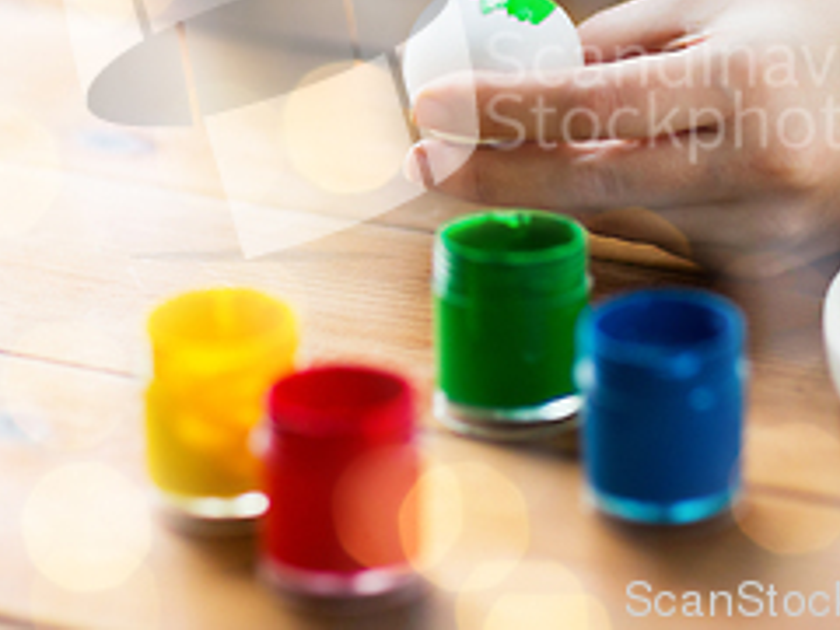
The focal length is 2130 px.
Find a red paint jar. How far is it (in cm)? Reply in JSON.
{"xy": [341, 481], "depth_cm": 45.5}
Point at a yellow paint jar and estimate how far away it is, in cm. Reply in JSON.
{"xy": [215, 397], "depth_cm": 48.1}
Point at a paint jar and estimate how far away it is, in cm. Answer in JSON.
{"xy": [663, 404], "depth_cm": 47.5}
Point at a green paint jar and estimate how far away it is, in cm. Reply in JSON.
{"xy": [509, 320], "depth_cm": 51.7}
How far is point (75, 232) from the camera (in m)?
0.644
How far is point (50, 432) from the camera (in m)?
0.524
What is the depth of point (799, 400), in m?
0.543
